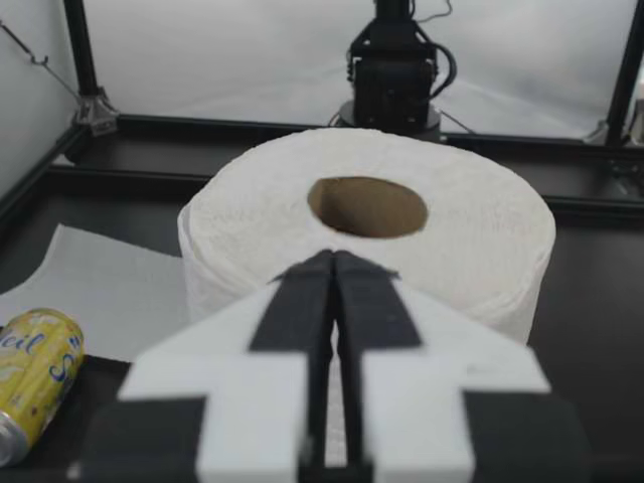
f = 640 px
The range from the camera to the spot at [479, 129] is 96 cm.
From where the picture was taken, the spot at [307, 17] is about 94 cm away.
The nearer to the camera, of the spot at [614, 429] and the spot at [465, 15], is the spot at [614, 429].
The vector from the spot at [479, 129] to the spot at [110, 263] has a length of 56 cm.
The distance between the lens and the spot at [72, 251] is 71 cm.
